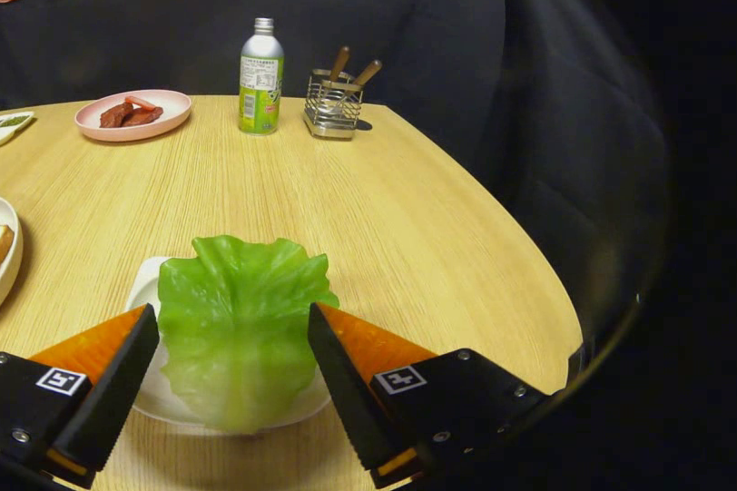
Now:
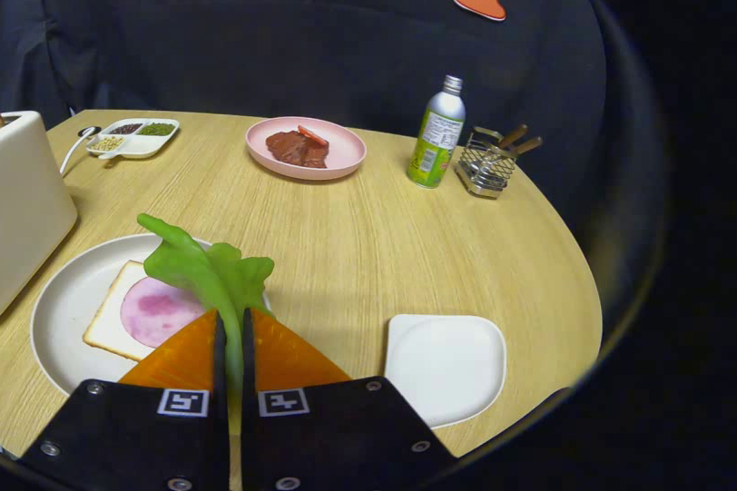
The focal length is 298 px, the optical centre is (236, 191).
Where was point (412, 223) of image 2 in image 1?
[222, 169]
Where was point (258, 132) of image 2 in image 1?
[95, 109]
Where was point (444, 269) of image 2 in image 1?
[248, 209]
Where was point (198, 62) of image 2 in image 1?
[62, 56]
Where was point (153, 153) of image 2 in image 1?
[4, 141]
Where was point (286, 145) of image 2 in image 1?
[109, 115]
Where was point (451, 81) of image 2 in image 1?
[261, 22]
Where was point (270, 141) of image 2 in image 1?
[104, 114]
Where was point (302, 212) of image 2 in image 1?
[105, 169]
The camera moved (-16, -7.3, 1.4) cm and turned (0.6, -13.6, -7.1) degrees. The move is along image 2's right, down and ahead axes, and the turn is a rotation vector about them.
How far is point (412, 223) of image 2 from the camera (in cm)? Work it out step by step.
Same point in image 1: (222, 169)
Lens distortion: too large to triangulate
Depth by eye ~ 34.4 cm
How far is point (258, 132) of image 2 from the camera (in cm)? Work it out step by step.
Same point in image 1: (95, 109)
Lens distortion: too large to triangulate
Depth by eye ~ 54.2 cm
